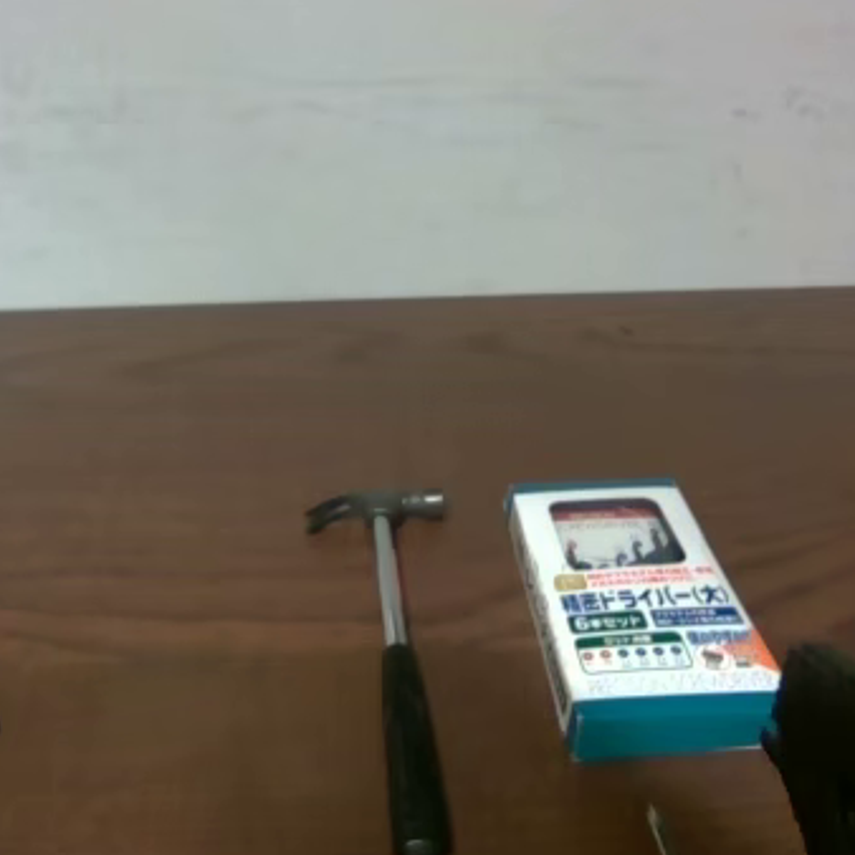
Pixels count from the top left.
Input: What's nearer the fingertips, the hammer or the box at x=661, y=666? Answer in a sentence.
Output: The hammer, it's closer.
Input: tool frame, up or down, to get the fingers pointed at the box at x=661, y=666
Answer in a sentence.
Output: Move the gripper down.
